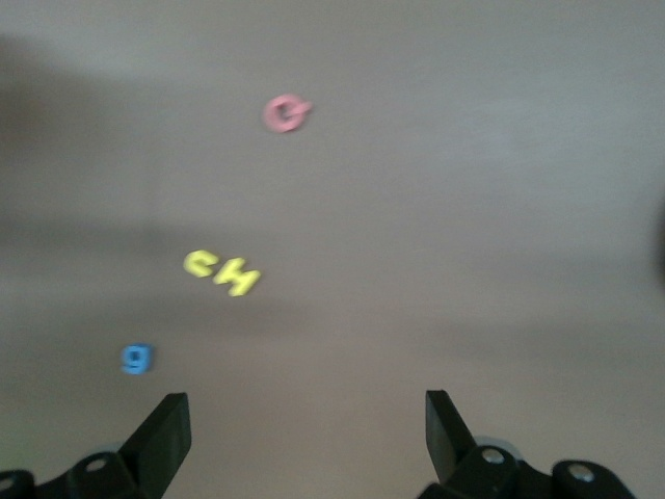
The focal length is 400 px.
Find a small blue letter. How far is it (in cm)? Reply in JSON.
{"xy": [137, 356], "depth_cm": 43.3}
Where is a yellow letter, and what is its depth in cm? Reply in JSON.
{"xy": [243, 281], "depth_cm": 40.9}
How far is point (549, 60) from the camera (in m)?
0.38
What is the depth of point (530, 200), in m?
0.40
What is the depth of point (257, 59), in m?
0.38
